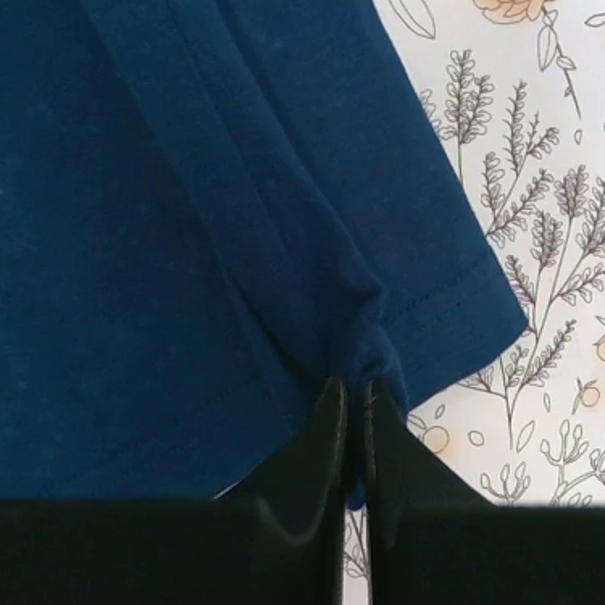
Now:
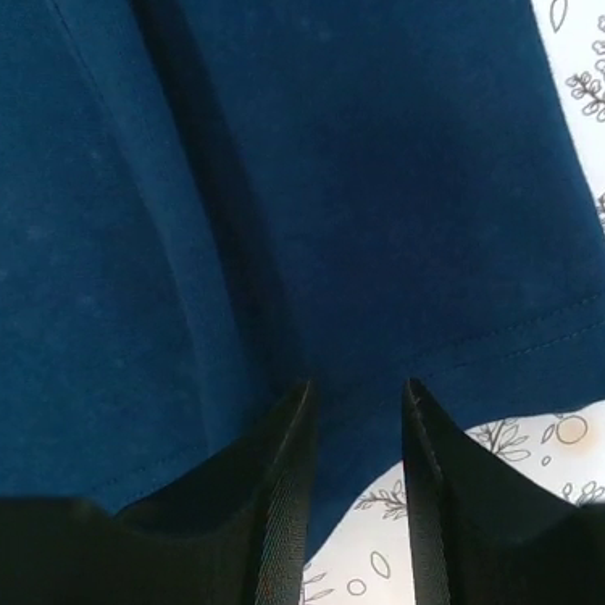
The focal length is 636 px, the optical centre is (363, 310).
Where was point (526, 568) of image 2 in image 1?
on the gripper
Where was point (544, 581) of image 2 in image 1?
on the gripper
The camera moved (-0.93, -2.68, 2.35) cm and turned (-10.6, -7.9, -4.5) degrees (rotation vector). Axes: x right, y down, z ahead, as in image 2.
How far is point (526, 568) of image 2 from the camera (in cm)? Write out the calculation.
Match in image 1: it moves with the camera, so can't triangulate
Depth ≈ 4.5 cm
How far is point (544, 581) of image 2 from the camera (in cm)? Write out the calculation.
Match in image 1: it moves with the camera, so can't triangulate
Depth ≈ 4.3 cm
